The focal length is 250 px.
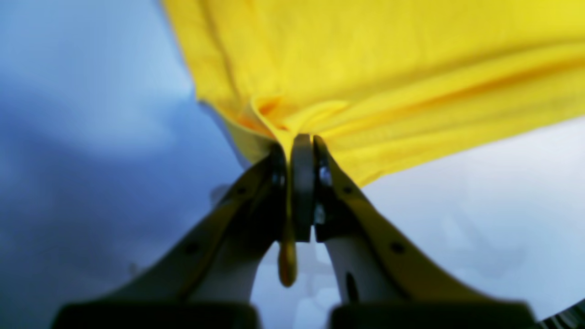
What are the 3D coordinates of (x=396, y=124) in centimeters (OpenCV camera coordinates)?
(5.5, -2.4, 13.9)

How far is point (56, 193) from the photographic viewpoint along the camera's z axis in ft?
0.594

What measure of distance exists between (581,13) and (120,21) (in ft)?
0.848

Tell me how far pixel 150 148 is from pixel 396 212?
167 mm

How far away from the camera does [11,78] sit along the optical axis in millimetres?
162

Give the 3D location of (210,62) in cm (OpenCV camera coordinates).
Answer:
(-5.1, -6.1, 14.5)

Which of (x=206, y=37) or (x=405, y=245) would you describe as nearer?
(x=405, y=245)

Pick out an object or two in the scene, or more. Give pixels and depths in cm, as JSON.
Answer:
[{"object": "t-shirt", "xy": [366, 68], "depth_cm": 14.2}]

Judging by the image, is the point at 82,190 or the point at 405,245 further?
the point at 82,190

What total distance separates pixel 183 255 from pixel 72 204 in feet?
0.610

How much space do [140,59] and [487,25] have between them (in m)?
0.201

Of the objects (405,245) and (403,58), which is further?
(403,58)

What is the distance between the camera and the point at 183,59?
0.149 meters

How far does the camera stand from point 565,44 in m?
0.128

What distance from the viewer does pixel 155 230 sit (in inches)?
7.17

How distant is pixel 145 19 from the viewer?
0.147m

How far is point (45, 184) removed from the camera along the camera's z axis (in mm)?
179

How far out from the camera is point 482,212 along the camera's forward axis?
5.91 inches
